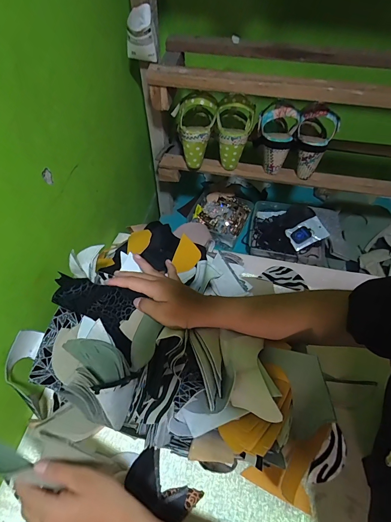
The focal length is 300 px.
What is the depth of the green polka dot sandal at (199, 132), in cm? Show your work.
Edge pixels: (205, 92), (188, 168)
True size ≈ 17.2 cm
Size in pixels = sqrt((205 - 188)^2 + (168 - 92)^2) = 78 px
Distance from the camera = focal length * true size / size in pixels = 300 * 17.2 / 78 = 66.2 cm
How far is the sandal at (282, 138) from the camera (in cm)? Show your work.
Edge pixels: (288, 103), (265, 172)
True size ≈ 15.9 cm
Size in pixels = sqrt((288 - 265)^2 + (172 - 103)^2) = 73 px
Distance from the camera = focal length * true size / size in pixels = 300 * 15.9 / 73 = 65.3 cm
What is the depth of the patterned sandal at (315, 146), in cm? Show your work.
Edge pixels: (334, 112), (296, 175)
True size ≈ 15.7 cm
Size in pixels = sqrt((334 - 296)^2 + (175 - 112)^2) = 74 px
Distance from the camera = focal length * true size / size in pixels = 300 * 15.7 / 74 = 63.6 cm
